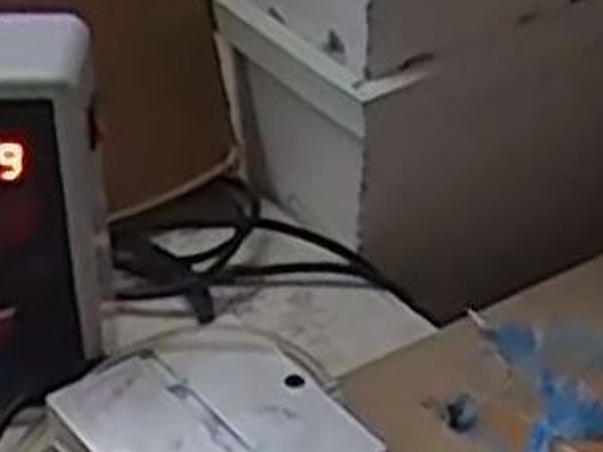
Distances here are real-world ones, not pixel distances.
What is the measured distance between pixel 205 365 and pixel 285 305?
0.397 ft

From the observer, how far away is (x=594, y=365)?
65.7cm

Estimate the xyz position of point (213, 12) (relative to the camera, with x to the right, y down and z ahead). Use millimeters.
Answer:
(-47, -114, 739)

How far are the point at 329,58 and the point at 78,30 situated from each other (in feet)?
0.538

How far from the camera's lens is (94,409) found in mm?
567

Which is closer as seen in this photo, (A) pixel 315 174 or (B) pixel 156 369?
(B) pixel 156 369

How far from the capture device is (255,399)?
57.2 cm

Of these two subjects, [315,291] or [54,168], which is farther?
[315,291]

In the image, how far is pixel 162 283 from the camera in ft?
2.322

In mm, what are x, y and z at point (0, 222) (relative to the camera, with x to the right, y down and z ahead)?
(-122, -2, 565)

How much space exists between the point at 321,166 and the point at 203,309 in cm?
10.4

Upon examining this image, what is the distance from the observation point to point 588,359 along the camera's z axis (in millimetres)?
659

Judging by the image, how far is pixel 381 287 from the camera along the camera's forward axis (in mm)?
718

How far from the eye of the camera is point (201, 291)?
70.0 cm

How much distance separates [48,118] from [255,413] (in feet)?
0.477

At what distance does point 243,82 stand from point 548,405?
25.2 centimetres

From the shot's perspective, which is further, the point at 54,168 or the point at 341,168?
the point at 341,168

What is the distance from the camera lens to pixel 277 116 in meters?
0.749

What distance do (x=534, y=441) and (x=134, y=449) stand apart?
18.6 centimetres

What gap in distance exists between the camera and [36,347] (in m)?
0.602

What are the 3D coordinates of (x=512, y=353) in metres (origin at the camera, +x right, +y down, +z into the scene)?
(0.104, 0.063, 0.669)
